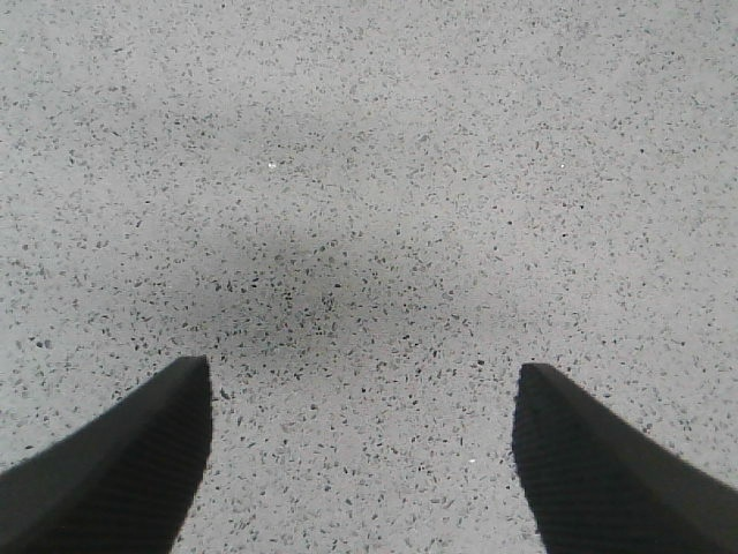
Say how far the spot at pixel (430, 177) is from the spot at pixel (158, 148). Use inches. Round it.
Roughly 6 inches.
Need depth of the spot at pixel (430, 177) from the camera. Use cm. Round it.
Estimated at 30 centimeters.
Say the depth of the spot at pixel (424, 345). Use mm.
The camera is 269 millimeters from the spot at pixel (424, 345).
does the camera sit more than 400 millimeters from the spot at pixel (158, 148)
No.
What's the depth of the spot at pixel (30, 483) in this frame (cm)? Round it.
Looks like 7 centimeters.
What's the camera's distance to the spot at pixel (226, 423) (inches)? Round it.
I'd say 10 inches.
